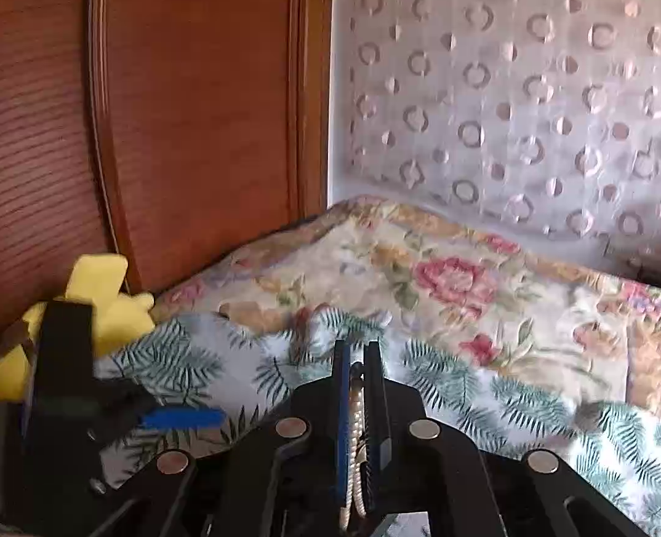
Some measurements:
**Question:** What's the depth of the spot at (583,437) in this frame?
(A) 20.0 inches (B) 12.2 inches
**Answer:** A

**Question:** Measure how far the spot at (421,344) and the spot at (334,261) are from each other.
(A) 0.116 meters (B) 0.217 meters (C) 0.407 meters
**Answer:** C

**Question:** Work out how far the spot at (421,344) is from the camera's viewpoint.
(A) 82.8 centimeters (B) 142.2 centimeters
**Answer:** A

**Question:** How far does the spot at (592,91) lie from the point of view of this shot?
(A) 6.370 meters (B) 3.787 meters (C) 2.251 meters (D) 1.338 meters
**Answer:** D

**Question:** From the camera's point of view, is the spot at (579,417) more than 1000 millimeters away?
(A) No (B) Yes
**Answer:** A

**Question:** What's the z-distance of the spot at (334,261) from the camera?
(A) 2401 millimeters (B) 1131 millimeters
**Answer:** B

